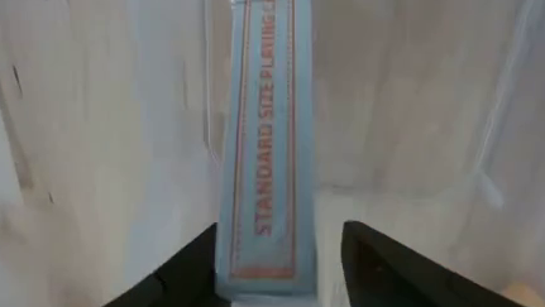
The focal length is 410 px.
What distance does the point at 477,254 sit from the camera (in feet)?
0.671

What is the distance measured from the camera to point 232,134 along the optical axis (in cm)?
8.3

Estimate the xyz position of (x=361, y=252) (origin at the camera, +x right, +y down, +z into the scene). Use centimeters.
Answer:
(1.9, 2.2, 9.0)

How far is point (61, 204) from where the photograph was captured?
0.710 feet

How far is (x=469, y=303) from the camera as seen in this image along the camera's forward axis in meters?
0.063

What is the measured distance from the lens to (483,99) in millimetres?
170

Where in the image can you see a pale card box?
(264, 129)

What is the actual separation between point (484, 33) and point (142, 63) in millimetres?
138

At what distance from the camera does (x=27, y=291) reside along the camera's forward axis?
0.252 metres

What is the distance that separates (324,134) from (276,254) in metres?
0.117

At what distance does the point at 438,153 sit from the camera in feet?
0.599

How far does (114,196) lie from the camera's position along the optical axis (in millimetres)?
210

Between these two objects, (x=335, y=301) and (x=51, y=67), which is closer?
(x=51, y=67)

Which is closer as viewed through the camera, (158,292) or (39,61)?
(158,292)

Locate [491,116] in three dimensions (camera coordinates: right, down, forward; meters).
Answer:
(0.090, -0.015, 0.173)

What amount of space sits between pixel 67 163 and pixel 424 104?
172 millimetres

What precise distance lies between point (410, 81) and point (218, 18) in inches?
3.21

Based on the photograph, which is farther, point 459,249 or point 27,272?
point 27,272
